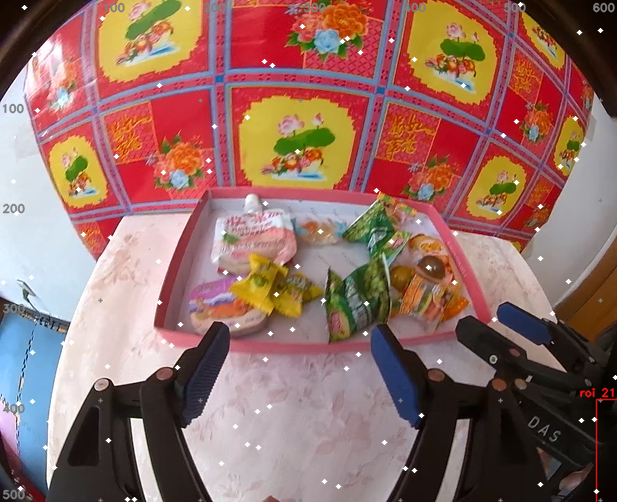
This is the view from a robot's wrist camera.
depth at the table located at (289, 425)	130 mm.
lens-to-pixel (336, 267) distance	221 mm.
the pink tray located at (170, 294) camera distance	163 mm.
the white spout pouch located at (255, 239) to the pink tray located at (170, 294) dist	82 mm.
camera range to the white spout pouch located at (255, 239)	192 mm.
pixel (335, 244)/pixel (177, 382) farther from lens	Pixel (335, 244).
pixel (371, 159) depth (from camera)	224 mm.
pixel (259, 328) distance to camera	165 mm.
